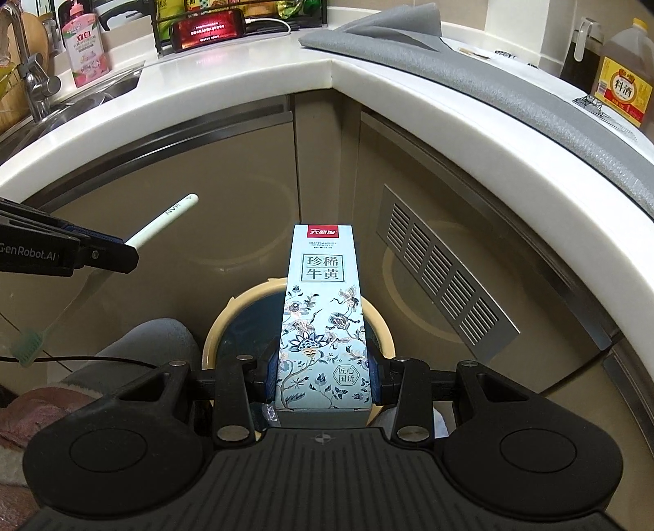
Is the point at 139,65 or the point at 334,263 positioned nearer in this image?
the point at 334,263

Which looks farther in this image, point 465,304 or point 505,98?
point 465,304

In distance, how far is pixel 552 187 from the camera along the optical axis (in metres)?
0.152

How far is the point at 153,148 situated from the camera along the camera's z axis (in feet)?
0.925

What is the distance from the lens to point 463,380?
0.077m

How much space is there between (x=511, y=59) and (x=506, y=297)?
1.720 ft

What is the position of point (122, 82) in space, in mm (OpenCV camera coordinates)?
(-363, -337, 377)

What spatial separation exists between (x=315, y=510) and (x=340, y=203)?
1.332ft

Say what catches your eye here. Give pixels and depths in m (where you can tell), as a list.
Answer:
- grey mat (490, 70)
- sink (81, 98)
- light blue floral carton (323, 311): 0.128 m
- metal vent grille (441, 278): 0.316 m

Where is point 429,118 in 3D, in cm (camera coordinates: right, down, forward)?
(8.6, -12.8, 22.3)

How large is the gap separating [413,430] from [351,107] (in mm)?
357

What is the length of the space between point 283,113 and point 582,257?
0.331 m

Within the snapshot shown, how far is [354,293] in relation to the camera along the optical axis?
5.35 inches

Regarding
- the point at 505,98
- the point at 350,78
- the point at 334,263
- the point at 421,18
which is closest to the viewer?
the point at 334,263

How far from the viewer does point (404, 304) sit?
0.408 metres

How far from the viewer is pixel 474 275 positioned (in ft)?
0.882

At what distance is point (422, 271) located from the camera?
342 millimetres

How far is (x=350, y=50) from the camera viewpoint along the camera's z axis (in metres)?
0.312
